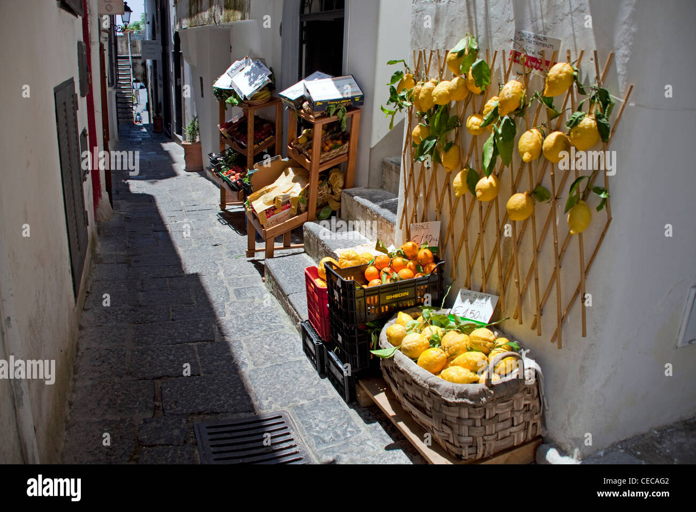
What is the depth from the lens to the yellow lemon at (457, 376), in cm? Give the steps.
Opposite edges: (440, 374), (479, 377)
Real size across the line of sight ≈ 20.5 cm
Size in pixels = √((479 − 440)² + (377 − 374)²) = 39 px
Focal length ≈ 600 px
Depth = focal length × real size / size in pixels = 600 × 20.5 / 39 = 315.4 cm
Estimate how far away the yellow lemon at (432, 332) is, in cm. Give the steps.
Opposite edges: (420, 333), (442, 330)
Real size across the line of sight ≈ 13.1 cm
Size in pixels = √((442 − 420)² + (333 − 330)²) = 22 px
Depth = focal length × real size / size in pixels = 600 × 13.1 / 22 = 357.3 cm
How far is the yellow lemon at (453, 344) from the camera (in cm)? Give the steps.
Opposite edges: (452, 330), (452, 359)
Real size across the line of sight ≈ 15.9 cm
Size in pixels = 359 − 330 = 29 px
Depth = focal length × real size / size in pixels = 600 × 15.9 / 29 = 329.0 cm
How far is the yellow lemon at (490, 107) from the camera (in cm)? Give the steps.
Opposite edges: (482, 112), (498, 97)
Real size across the line of sight ≈ 12.6 cm
Size in pixels = √((498 − 482)² + (112 − 97)²) = 22 px
Depth = focal length × real size / size in pixels = 600 × 12.6 / 22 = 343.6 cm
